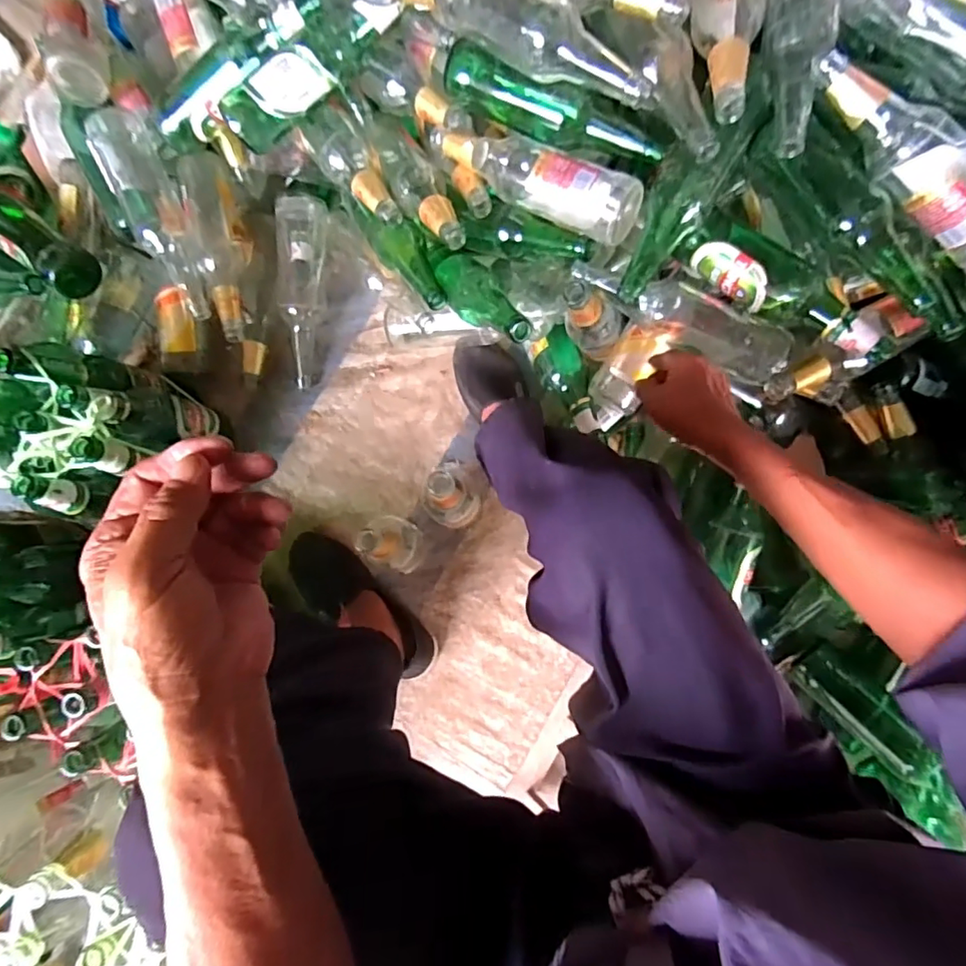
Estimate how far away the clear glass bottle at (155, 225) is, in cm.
73.9
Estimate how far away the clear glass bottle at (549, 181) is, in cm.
63.0
